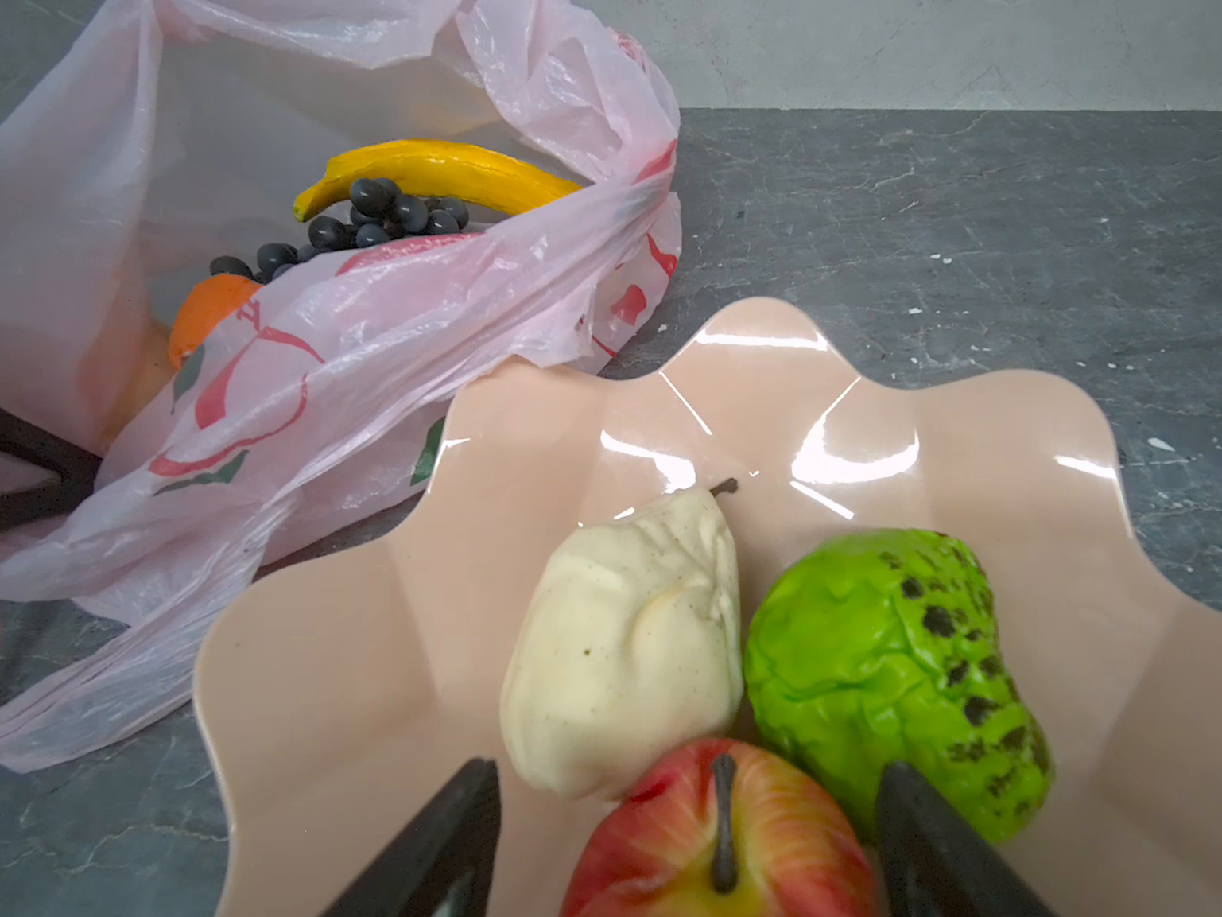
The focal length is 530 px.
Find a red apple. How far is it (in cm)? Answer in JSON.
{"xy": [719, 860], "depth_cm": 9.7}
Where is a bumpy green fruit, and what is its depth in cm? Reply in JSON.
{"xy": [876, 661], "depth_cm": 11.3}
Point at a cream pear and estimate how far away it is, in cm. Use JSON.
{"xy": [620, 645], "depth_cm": 12.4}
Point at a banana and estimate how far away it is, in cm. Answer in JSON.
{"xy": [447, 169], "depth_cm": 29.2}
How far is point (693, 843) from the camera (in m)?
0.099
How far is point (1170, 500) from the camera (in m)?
0.211
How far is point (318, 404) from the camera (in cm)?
16.0
